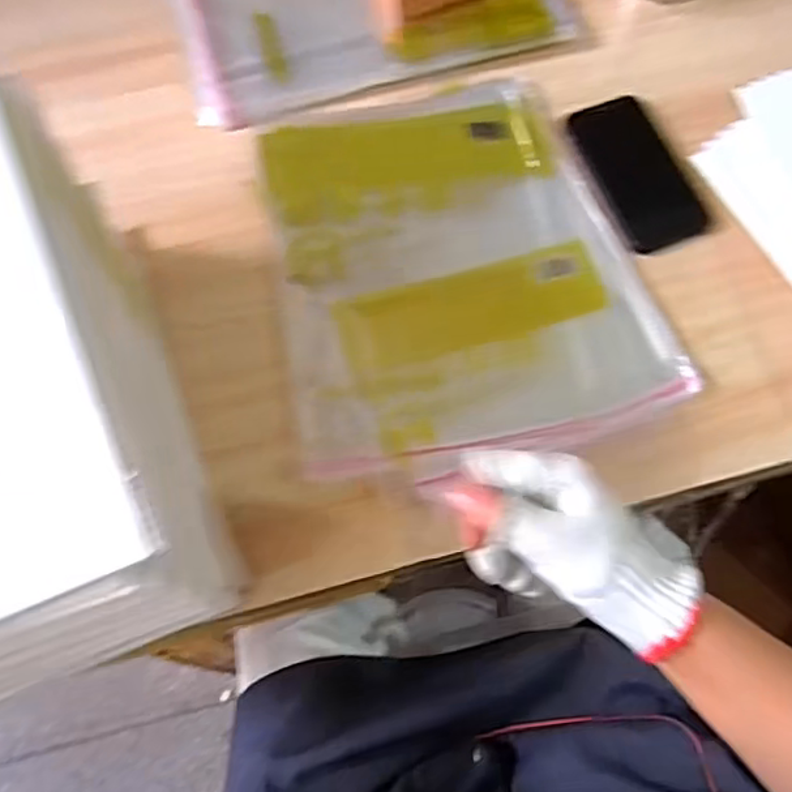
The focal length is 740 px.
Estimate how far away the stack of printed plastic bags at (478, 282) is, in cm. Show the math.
Edge pixels: (301, 450), (700, 374)
Actual size ≈ 33.0 cm
Size in pixels = √((700 − 301)² + (450 − 374)²) = 406 px
Depth = focal length × actual size / size in pixels = 740 × 33.0 / 406 = 60.1 cm
